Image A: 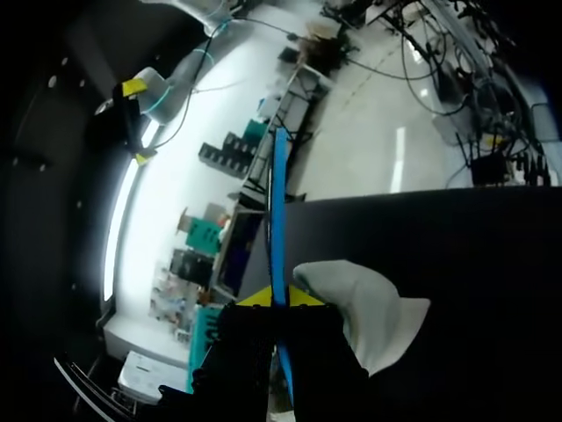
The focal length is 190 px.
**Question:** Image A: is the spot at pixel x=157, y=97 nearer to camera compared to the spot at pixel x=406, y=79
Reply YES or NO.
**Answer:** YES

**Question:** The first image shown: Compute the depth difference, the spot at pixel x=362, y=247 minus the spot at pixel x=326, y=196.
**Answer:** Looks like -161 centimetres.

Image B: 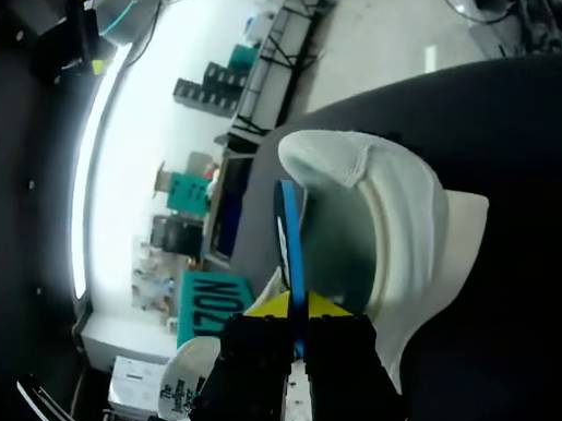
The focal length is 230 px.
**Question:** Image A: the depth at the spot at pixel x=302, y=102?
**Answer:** I'd say 317 centimetres.

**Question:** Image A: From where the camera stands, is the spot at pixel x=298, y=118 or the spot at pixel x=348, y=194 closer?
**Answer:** The spot at pixel x=348, y=194 is closest.

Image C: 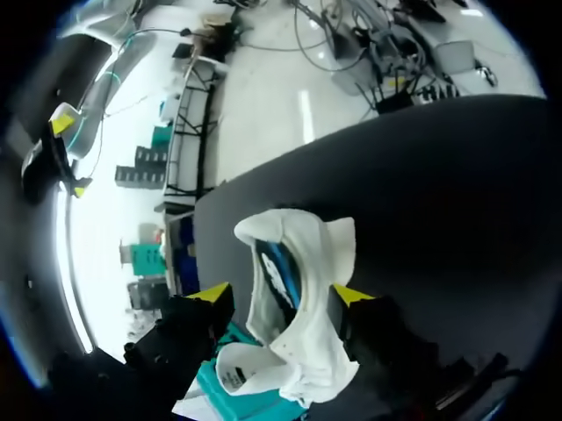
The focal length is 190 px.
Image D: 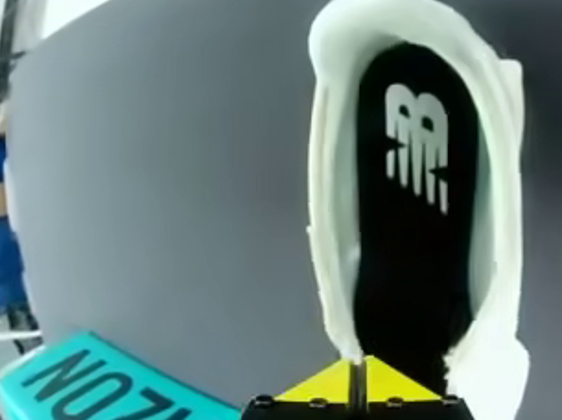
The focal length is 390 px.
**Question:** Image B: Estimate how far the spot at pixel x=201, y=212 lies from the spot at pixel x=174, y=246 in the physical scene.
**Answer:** Approximately 51 centimetres.

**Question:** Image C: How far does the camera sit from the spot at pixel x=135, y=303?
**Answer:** 167 centimetres or so.

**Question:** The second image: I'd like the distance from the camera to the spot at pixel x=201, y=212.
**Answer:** Around 253 centimetres.

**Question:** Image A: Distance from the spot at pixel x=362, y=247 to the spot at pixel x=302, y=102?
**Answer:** Approximately 374 centimetres.

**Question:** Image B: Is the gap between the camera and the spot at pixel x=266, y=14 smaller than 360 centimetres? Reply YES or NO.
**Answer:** YES

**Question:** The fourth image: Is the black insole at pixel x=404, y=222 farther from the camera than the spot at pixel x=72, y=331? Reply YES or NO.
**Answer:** NO

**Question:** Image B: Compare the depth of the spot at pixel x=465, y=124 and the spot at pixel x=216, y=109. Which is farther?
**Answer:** The spot at pixel x=216, y=109 is deeper.

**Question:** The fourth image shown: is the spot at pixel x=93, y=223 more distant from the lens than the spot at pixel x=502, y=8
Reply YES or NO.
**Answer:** YES

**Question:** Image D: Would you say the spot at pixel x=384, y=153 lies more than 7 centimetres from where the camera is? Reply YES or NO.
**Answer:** YES

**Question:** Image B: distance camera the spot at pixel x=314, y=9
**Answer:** Around 258 centimetres.

